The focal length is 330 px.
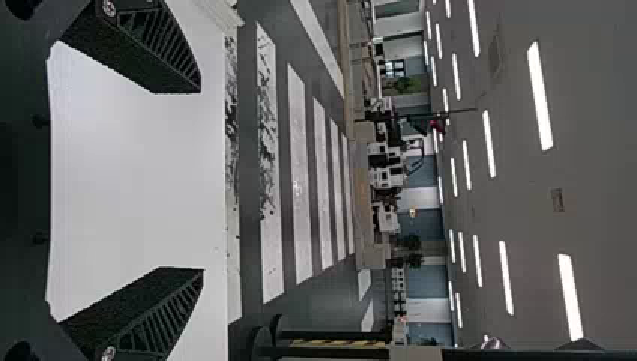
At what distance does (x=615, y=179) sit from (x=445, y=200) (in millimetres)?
10073

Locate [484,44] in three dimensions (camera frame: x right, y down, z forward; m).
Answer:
(2.879, -2.412, 5.801)

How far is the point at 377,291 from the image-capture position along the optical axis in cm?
947.2

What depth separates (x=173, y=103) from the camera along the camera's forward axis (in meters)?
0.491

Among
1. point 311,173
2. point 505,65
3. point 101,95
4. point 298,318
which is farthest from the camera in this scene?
point 505,65

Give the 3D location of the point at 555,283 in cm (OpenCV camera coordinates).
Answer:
(270.2, 122.0, 377.5)

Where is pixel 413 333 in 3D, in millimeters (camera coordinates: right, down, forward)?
(3626, 6193, 13050)

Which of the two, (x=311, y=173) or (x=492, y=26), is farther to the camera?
(x=492, y=26)

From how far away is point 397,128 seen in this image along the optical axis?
32.902 ft

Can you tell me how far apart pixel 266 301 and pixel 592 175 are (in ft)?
9.772

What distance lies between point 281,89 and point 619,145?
2.808 meters

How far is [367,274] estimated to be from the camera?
25.300 ft

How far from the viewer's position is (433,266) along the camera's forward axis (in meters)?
13.183

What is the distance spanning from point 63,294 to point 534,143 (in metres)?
4.771

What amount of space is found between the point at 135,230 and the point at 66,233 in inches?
3.34

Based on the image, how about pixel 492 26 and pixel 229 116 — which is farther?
pixel 492 26

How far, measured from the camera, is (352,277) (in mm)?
5858

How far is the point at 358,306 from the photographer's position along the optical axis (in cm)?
618.6

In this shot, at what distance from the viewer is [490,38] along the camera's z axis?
544.3 cm

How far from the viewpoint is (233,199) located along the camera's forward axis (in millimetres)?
2096

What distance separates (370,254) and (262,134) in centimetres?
456.5

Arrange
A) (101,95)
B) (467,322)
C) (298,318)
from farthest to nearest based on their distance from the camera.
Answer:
(467,322)
(298,318)
(101,95)

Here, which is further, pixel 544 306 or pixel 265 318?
pixel 544 306
